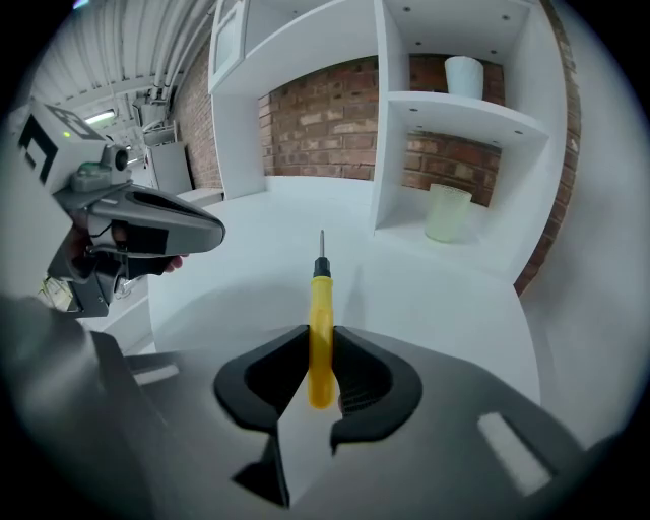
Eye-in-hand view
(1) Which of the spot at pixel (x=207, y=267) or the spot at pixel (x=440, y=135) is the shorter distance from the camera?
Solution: the spot at pixel (x=207, y=267)
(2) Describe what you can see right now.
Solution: My gripper is holding a screwdriver over a white surface, with white shelves holding cups against a brick wall and another robotic device off to the left.
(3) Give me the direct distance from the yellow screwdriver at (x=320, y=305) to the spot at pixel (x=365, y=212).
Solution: 14.8 inches
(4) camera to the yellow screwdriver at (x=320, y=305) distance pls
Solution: 4.6 inches
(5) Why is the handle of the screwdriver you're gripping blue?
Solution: The screwdriver's handle isn't blue; it's yellow.
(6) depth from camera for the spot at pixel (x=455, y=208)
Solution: 8.3 inches
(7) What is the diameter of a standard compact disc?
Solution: A standard compact disc is 12 centimetres across.
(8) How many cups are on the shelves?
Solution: Two cups
